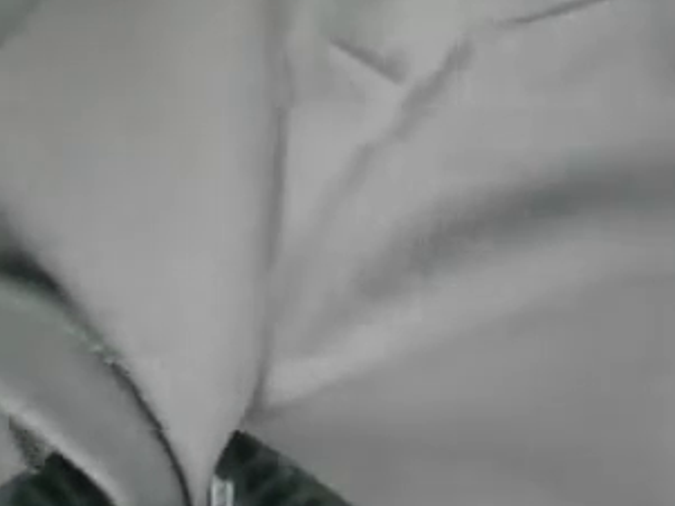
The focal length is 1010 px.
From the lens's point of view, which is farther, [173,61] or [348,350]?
[348,350]

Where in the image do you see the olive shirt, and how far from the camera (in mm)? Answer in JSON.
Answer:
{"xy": [566, 198], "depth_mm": 171}

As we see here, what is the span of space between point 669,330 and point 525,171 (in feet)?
0.128

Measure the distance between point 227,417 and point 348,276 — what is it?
1.43 inches

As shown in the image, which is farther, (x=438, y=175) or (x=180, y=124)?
(x=438, y=175)

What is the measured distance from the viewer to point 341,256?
0.162 m

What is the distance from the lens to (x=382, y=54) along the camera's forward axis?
0.155 metres

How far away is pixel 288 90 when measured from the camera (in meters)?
0.150

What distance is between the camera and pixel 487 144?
16.6 centimetres

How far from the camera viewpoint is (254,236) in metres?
0.142

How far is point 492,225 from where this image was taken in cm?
16.9

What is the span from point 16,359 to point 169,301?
2.1 cm

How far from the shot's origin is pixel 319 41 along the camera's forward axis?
0.151 m

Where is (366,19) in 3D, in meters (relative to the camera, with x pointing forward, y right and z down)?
(0.153, 0.004, -0.035)

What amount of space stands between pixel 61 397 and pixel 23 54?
46 millimetres

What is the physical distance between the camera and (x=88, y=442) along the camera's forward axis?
11.8 cm

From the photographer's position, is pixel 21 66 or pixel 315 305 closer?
pixel 21 66

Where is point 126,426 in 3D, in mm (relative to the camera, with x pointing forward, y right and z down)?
(125, -26, 22)
